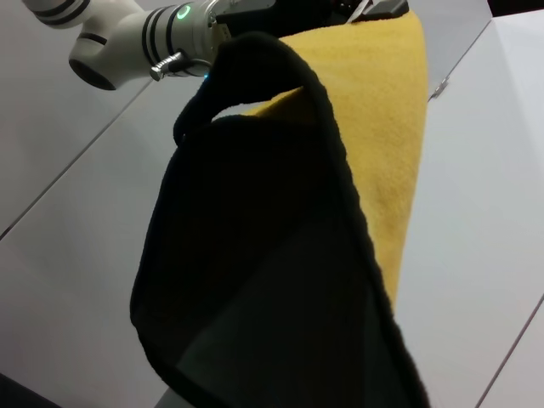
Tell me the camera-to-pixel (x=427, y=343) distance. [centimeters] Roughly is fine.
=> approximately 63 centimetres
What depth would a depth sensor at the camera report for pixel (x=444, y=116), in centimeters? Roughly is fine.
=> approximately 84 centimetres
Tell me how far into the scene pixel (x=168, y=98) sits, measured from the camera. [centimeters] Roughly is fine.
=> approximately 69 centimetres
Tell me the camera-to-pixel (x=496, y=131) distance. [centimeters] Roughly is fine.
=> approximately 76 centimetres
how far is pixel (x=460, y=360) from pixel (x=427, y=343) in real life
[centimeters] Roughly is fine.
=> approximately 4 centimetres
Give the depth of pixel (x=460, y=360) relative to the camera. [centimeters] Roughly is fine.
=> approximately 60 centimetres
